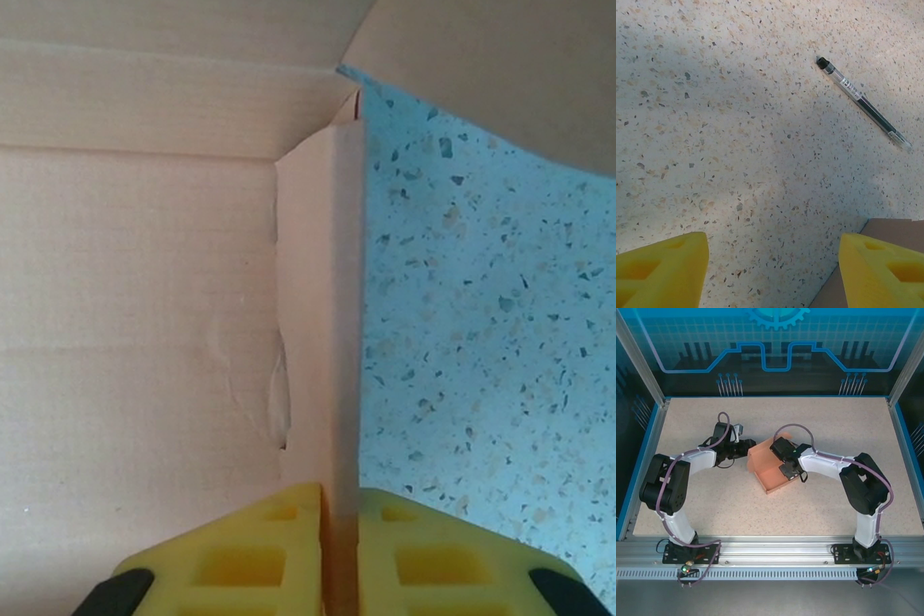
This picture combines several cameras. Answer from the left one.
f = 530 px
Which is the more faraway one, the paper box at pixel x=336, y=325 or the spot at pixel x=45, y=456? spot at pixel x=45, y=456
What distance is the spot at pixel x=23, y=598 from the camera at? (Unit: m) 0.109
I want to know how far the spot at pixel x=600, y=371 is from the camera. (Unit: m) 0.136
does the camera sit more than 0.2 m from the spot at pixel x=491, y=329
Write 1 for yes and 0 for no. 0
For this image, determine the depth of the spot at pixel x=113, y=468. (Unit: m) 0.109
closer one? the spot at pixel x=497, y=27 / the spot at pixel x=6, y=151 spot at pixel x=6, y=151
